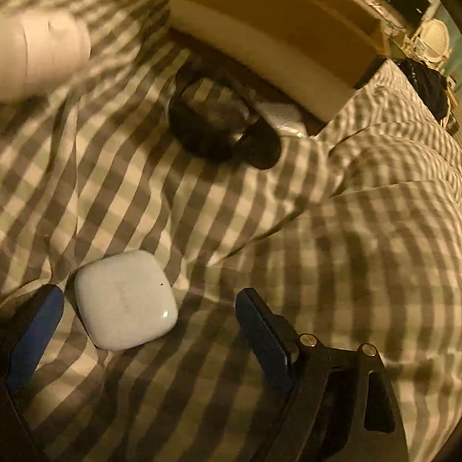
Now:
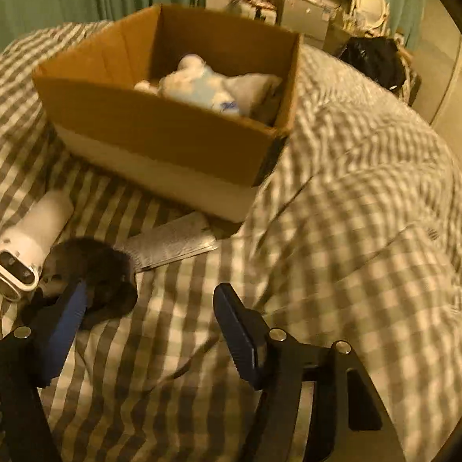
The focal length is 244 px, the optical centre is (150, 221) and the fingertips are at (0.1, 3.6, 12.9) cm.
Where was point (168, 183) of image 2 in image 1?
[274, 68]
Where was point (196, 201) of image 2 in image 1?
[296, 93]
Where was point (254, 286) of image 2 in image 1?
[333, 176]
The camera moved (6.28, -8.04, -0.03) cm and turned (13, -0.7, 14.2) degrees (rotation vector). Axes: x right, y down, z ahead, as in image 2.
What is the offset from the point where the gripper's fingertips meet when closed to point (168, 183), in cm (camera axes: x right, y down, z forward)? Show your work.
Match in image 1: (274, 68)
Lens distortion: too large to triangulate
Estimated depth ≈ 16.9 cm
Right of the camera = (x - centre x) * depth / focal length = (168 - 150) * 16.9 / 244 = 1.2 cm
Down from the camera = (y - centre y) * depth / focal length = (183 - 221) * 16.9 / 244 = -2.6 cm
Offset = (right, down, depth) - fingertips = (1.2, -2.6, 16.9) - (0.1, 3.6, 12.9) = (1.1, -6.2, 4.0) cm
If I closed now, would that point be between the fingertips? no
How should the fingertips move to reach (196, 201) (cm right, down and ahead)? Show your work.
Match in image 1: (296, 93)
Lens distortion: too large to triangulate
Estimated depth ≈ 17.2 cm
Right of the camera = (x - centre x) * depth / focal length = (196 - 150) * 17.2 / 244 = 3.2 cm
Down from the camera = (y - centre y) * depth / focal length = (201 - 221) * 17.2 / 244 = -1.4 cm
Offset = (right, down, depth) - fingertips = (3.2, -1.4, 17.2) - (0.1, 3.6, 12.9) = (3.1, -5.0, 4.3) cm
If I closed now, would that point be between the fingertips? no
